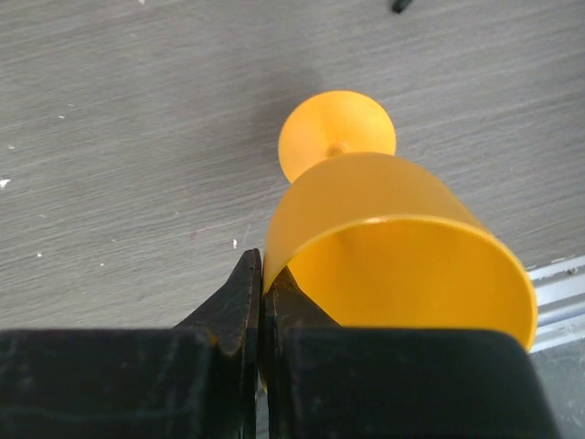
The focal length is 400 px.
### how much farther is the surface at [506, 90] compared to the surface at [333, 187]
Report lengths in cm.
About 21.1 centimeters.

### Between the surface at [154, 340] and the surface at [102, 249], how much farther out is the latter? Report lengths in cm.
About 28.3 centimeters.

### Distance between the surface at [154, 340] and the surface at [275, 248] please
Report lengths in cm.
About 8.3 centimeters.

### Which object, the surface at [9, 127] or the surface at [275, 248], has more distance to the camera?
The surface at [9, 127].

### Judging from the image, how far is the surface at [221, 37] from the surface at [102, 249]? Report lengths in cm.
About 19.2 centimeters.

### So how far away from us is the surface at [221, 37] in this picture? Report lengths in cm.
About 29.1 centimeters.

